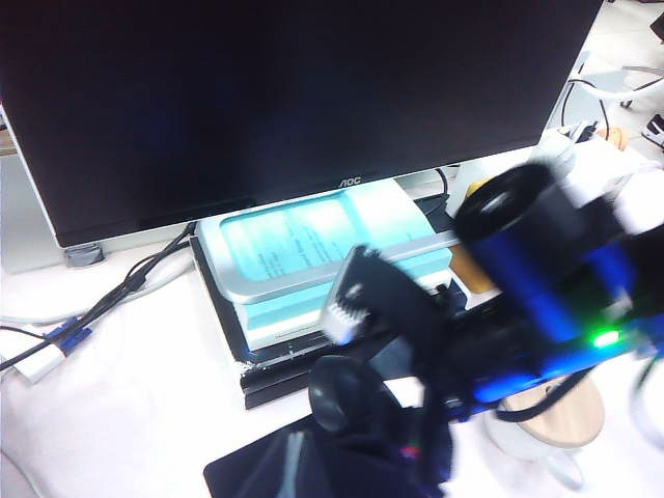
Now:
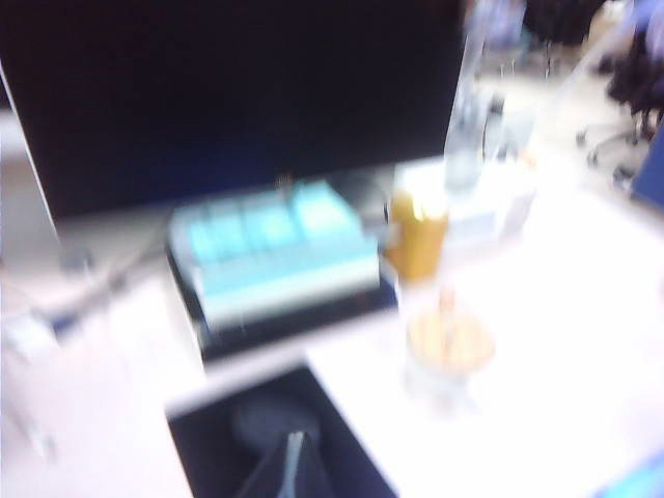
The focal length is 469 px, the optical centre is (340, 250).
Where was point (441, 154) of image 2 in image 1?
[535, 142]
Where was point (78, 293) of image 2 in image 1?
[87, 290]
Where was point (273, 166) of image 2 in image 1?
[341, 162]
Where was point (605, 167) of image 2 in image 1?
[638, 116]
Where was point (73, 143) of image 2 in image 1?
[83, 143]
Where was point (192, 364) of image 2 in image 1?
[230, 398]
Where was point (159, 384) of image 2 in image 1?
[193, 425]
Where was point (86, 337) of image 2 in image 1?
[101, 355]
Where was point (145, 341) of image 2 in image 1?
[172, 363]
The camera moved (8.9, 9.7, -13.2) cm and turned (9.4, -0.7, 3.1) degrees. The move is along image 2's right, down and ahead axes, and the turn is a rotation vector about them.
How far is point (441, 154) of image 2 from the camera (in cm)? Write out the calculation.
In image 1: (535, 142)
Lens distortion: small
Corrected for the turn = (535, 142) rotated by (-9.4, 0.7, -3.1) degrees = (533, 210)
Shift in x = 533 - 441 = 92 px
Pixels from centre = 533 - 340 = 193 px
Depth = (focal length × move right - pixels from centre × move ahead) / shift = (469 × 8.9 - 193 × (-13.2)) / 92 = (4174.1 - (-2547.6)) / 92 = 6721.7 / 92 = 73.1 cm
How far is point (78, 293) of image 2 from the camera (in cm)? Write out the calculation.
In image 1: (87, 290)
Lens distortion: small
Corrected for the turn = (87, 290) rotated by (-9.4, 0.7, -3.1) degrees = (91, 383)
Shift in y = 383 - 293 = 90 px
Pixels from centre = 383 - 250 = 133 px
Depth = (focal length × move down - pixels from centre × move ahead) / shift = (469 × 9.7 - 133 × (-13.2)) / 90 = (4549.3 - (-1755.6)) / 90 = 6304.9 / 90 = 70.1 cm
